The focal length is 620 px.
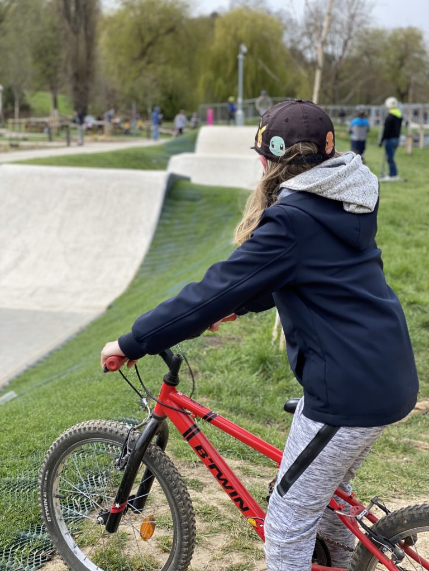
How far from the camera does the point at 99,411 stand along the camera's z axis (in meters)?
4.26

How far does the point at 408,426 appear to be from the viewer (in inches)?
172

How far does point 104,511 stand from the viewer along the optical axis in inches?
97.3

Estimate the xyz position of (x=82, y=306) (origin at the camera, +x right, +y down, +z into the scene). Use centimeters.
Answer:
(-238, 38, 1114)

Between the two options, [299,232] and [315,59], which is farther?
[315,59]

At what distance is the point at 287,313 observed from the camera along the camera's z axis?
6.55ft

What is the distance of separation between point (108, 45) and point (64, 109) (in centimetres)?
1855

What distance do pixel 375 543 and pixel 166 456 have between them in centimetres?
81

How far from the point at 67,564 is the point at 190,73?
5340cm

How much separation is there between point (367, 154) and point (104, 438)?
20482 millimetres

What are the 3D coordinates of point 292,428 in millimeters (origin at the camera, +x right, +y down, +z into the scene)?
(264, 483, 2080)

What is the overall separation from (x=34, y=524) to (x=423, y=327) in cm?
412

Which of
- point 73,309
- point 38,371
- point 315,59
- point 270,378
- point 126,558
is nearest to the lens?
point 126,558

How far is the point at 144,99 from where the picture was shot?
5025 cm

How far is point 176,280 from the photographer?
33.8ft

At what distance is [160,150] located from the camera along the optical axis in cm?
2988

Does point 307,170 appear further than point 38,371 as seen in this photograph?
No

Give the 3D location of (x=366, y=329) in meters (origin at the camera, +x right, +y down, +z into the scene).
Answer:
(0.47, 0.13, 1.90)

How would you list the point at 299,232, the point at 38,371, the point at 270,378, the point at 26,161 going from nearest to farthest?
1. the point at 299,232
2. the point at 270,378
3. the point at 38,371
4. the point at 26,161

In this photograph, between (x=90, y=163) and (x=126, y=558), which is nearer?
(x=126, y=558)

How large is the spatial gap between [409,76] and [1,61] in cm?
2946

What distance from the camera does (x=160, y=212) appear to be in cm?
1466

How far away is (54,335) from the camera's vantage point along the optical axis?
960 cm
